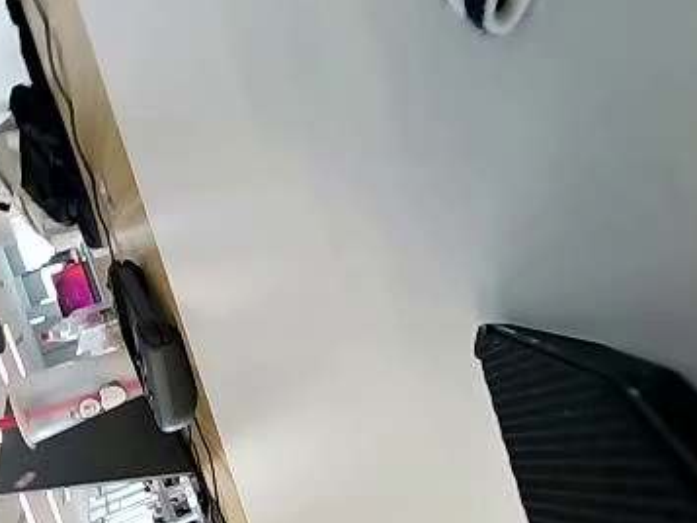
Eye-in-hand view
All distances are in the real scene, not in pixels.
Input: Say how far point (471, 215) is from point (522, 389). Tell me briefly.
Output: Around 32 mm.
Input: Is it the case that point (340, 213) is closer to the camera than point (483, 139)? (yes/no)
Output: No
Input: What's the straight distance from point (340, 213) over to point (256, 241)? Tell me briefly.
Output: Roughly 67 mm in a straight line.
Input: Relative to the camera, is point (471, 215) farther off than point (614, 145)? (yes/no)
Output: Yes
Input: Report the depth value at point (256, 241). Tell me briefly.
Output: Roughly 203 mm.
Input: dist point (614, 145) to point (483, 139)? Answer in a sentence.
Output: I get 22 mm.
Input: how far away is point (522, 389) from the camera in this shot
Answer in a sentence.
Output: The camera is 81 mm from point (522, 389).
